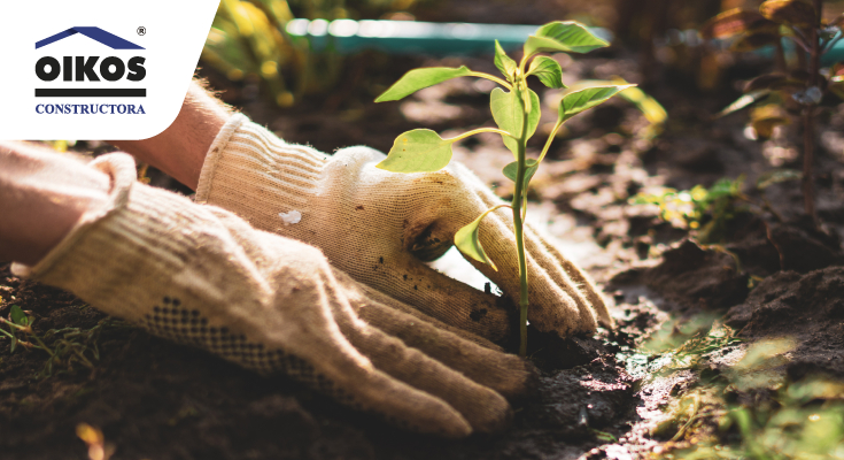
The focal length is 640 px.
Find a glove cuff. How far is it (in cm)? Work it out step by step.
Position in the image: (122, 245)
Endpoints: (71, 291), (184, 197)
Span in pixels = √((184 − 71)² + (291 − 197)²) = 147 px
Actual span ≈ 7.0 cm
Depth = focal length × actual span / span in pixels = 640 × 7.0 / 147 = 30.5 cm
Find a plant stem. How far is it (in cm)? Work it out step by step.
Position in the image: (521, 235)
Endpoints: (521, 81), (524, 357)
Span in pixels = √((524 − 521)² + (357 − 81)²) = 276 px
Actual span ≈ 14.0 cm
Depth = focal length × actual span / span in pixels = 640 × 14.0 / 276 = 32.5 cm
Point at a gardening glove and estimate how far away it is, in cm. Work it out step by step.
Position in the image: (275, 309)
Endpoints: (77, 227), (509, 406)
Span in pixels = √((509 − 77)² + (406 − 227)²) = 468 px
Actual span ≈ 22.6 cm
Depth = focal length × actual span / span in pixels = 640 × 22.6 / 468 = 30.9 cm
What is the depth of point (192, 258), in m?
0.309
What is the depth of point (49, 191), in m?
0.300
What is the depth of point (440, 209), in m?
0.395
